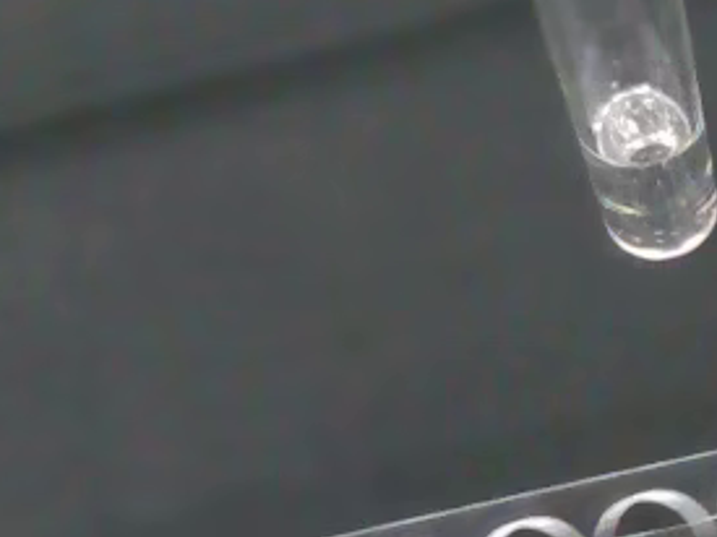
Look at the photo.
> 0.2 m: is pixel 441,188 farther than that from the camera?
Yes.
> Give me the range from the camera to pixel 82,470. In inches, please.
16.4 in.
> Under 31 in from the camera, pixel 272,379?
Yes.
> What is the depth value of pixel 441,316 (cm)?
42.2 cm.
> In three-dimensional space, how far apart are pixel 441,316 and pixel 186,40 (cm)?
12.9 cm.
